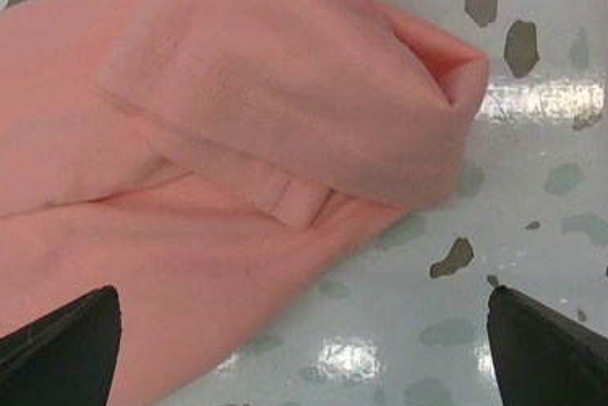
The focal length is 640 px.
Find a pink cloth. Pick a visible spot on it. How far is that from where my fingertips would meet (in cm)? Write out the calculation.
Where the fingertips would meet: pixel (302, 304), depth ≈ 14.9 cm
Pink cloth: pixel (188, 127), depth ≈ 22.3 cm
Ahead = object depth - fingertip depth = 22.3 - 14.9 = 7.4 cm
Right of the fingertips ≈ -4.0 cm
Down from the fingertips ≈ -5.3 cm
Distance = √(ahead² + right² + down²) = √(7.4² + (-4.0)² + (-5.3)²) = 9.9 cm
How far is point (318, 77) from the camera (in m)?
0.197
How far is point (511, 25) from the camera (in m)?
0.231
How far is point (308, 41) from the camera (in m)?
0.192
